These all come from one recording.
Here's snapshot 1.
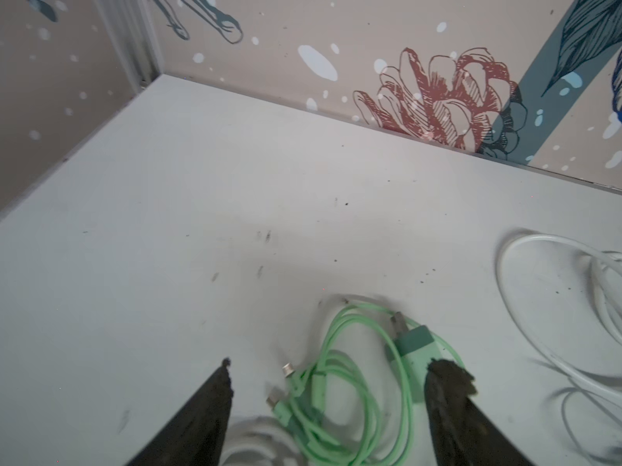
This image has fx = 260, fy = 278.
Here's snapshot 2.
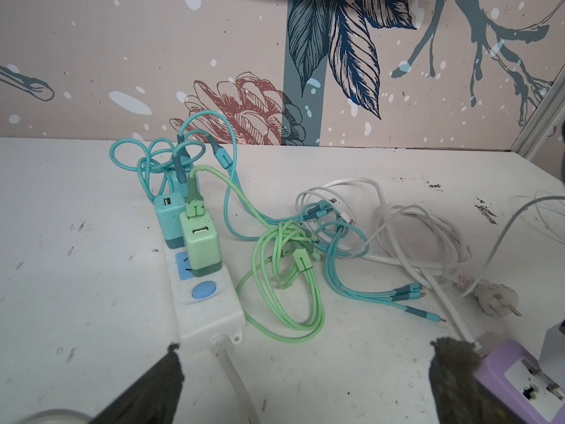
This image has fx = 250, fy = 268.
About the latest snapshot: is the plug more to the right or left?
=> Right.
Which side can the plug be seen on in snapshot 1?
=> Right.
